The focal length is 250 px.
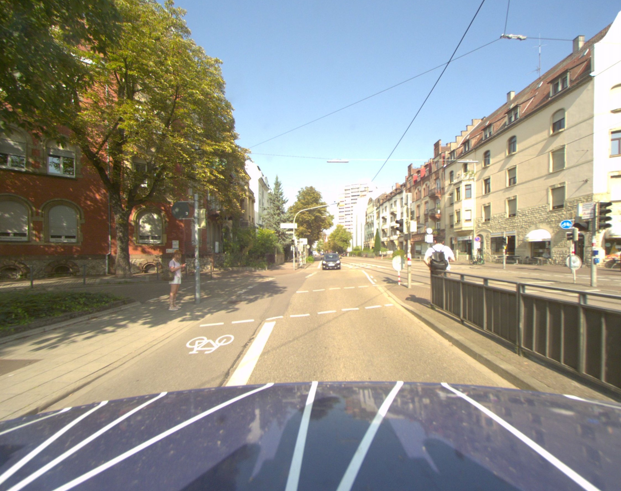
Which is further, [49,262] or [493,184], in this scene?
[493,184]

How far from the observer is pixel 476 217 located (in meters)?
33.2

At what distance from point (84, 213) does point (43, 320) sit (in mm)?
14319

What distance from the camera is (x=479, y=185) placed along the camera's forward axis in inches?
1293

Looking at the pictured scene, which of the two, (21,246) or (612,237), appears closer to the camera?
(21,246)

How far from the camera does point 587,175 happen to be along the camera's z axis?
2004cm

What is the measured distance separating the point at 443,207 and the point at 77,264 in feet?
148

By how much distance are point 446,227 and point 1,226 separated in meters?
47.2

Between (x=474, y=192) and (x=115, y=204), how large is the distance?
126 feet

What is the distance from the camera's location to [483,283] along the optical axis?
1214 cm

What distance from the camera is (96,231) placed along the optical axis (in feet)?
54.4

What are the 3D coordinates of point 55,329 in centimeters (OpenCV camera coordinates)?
(-538, 180, 536)

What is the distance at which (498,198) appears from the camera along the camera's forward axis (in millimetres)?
29465

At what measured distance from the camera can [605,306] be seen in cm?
708

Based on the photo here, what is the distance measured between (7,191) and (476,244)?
4312cm

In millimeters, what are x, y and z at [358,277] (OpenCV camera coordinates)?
(3020, 2065, 15782)

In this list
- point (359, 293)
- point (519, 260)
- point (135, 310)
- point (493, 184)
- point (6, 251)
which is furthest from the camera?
point (493, 184)

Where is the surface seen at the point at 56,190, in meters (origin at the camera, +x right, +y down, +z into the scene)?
(-15.24, -3.24, 15.58)

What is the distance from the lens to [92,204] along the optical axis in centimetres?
1653

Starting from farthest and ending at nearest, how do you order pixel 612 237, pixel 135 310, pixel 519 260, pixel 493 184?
pixel 493 184, pixel 519 260, pixel 612 237, pixel 135 310

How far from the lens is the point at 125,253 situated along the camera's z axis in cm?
1465

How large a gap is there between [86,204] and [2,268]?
521cm

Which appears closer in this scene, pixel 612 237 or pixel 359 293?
pixel 359 293
